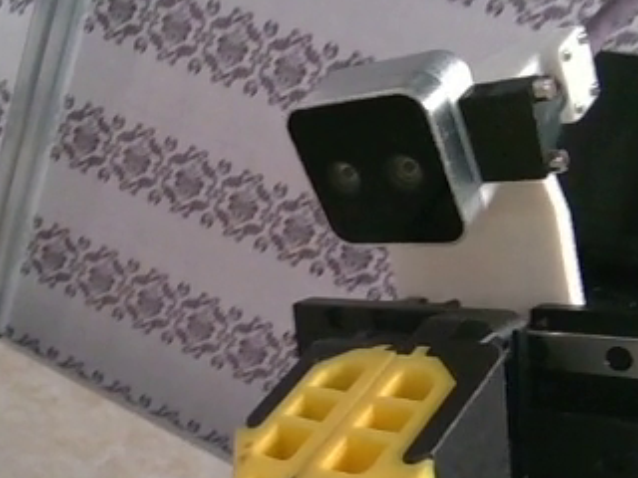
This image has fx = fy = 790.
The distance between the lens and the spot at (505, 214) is 20.2 cm.
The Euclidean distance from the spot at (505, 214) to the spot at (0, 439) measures 53.0 cm.
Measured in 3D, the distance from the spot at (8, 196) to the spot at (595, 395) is 72.4 cm.
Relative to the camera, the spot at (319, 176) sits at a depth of 20.6 cm.
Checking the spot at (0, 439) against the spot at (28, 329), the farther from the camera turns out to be the spot at (28, 329).
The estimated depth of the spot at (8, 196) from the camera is 79.7 cm.
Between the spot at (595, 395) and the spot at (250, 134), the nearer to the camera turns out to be the spot at (595, 395).
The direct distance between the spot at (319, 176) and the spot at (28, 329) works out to 72.0 cm.
